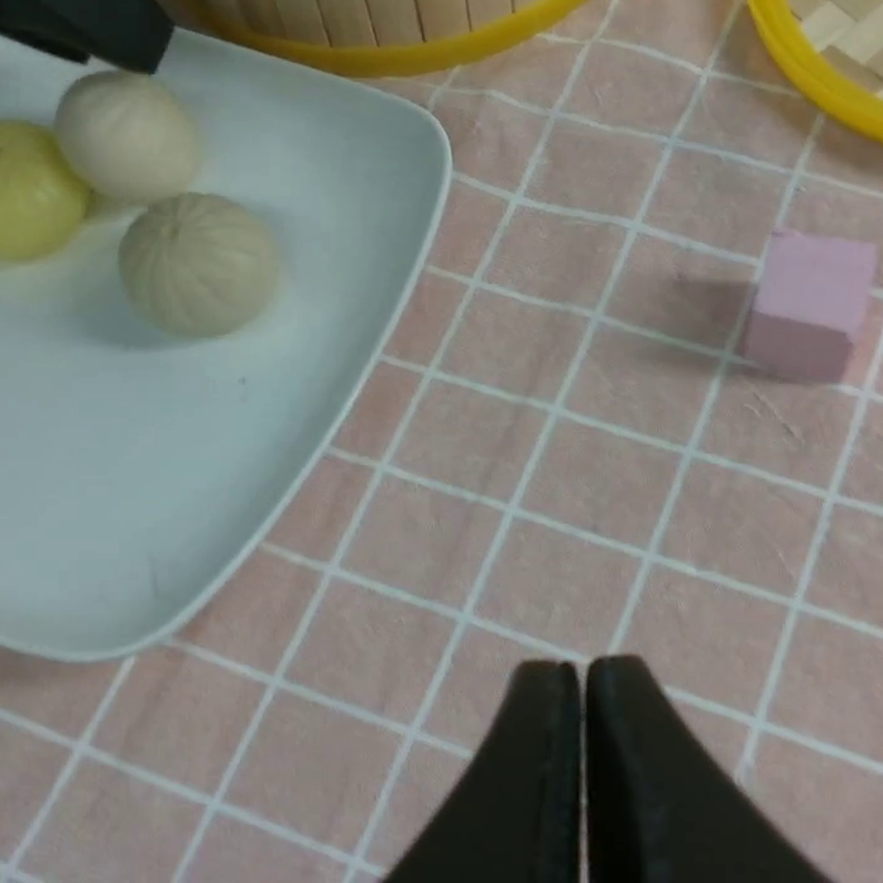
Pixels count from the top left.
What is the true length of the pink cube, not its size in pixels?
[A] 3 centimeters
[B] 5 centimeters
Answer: B
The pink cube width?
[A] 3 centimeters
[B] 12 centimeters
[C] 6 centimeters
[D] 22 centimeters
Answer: A
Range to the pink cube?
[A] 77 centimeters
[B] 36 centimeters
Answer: B
